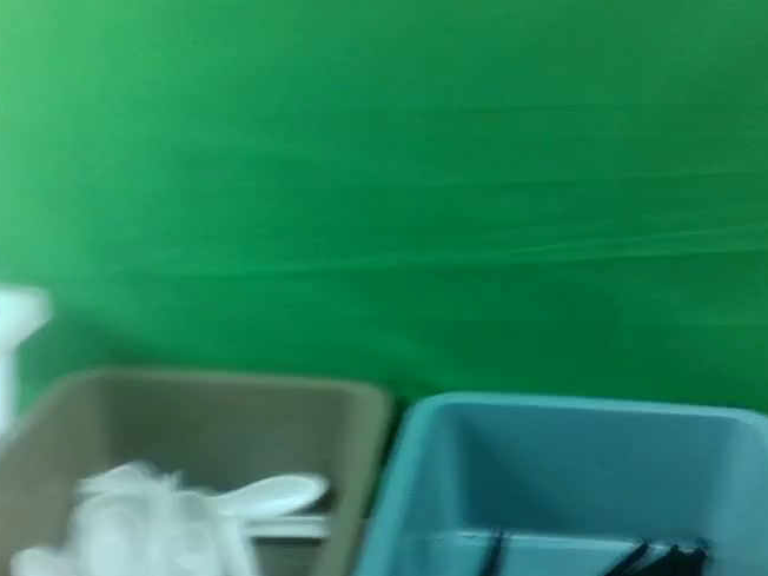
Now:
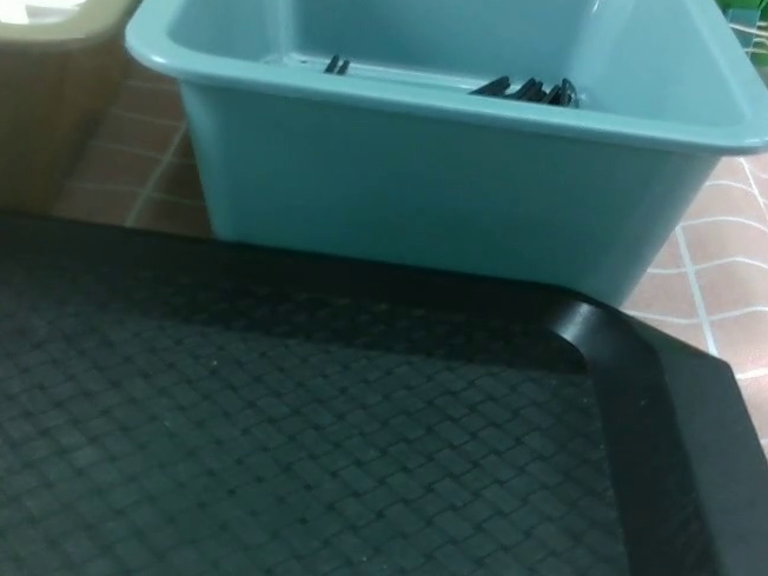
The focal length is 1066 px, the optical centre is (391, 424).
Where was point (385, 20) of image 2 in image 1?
[537, 501]
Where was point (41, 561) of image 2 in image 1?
out of view
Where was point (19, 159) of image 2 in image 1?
out of view
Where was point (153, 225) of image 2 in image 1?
out of view
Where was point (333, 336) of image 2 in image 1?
out of view
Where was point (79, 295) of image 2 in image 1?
out of view
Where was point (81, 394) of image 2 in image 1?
out of view
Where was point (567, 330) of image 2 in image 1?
out of view
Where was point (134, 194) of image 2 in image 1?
out of view
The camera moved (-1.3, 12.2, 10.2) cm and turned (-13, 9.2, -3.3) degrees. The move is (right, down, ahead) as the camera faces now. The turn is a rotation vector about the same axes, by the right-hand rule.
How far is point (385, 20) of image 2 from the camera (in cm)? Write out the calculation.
Match in image 1: (537, 501)
Lens distortion: small
Corrected for the turn = (537, 501) rotated by (13, -9.2, 3.3) degrees = (367, 261)
Disparity in y = 261 - 20 = 241 px
Pixels from centre = 261 - 424 = -163 px
Depth = (focal length * move down - pixels from centre * move ahead) / disparity = (1066 * 12.2 - (-163) * 10.2) / 241 = (13005.2 - (-1662.6)) / 241 = 14667.8 / 241 = 60.9 cm
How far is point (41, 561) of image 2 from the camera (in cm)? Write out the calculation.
Match in image 1: out of view, so can't triangulate
Estimated depth: about 29.4 cm
